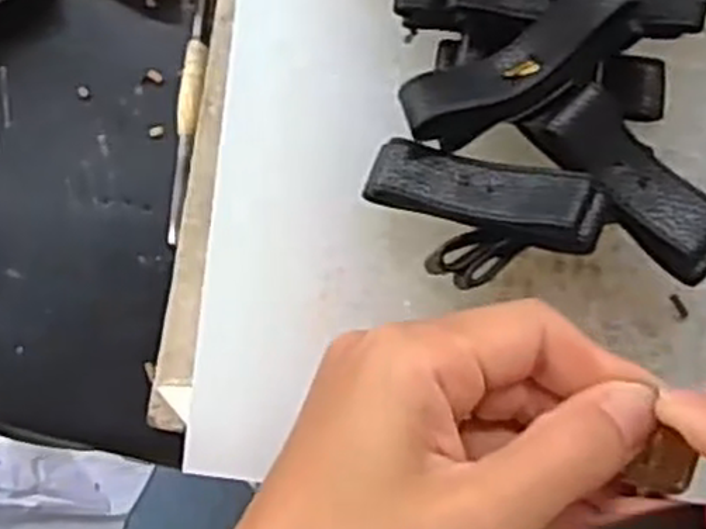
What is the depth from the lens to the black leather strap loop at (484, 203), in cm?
26.9
